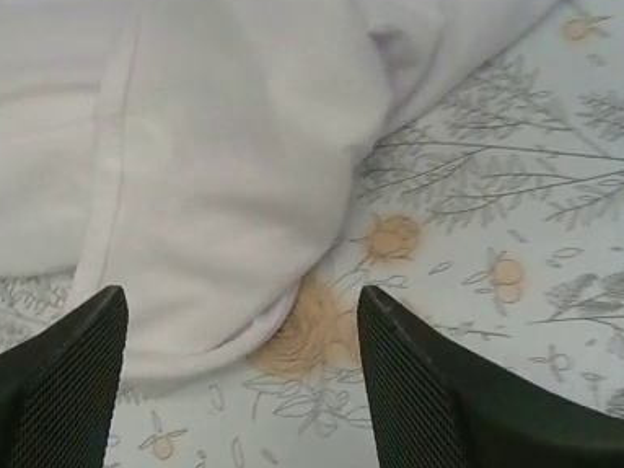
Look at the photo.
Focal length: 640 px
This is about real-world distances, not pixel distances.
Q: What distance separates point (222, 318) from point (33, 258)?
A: 0.105 metres
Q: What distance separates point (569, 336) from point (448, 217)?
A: 0.060 metres
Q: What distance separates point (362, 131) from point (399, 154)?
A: 0.033 metres
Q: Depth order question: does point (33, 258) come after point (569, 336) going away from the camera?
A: yes
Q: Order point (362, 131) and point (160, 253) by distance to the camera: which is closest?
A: point (362, 131)
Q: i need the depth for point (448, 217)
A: 0.256 metres
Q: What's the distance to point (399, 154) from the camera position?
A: 0.264 metres
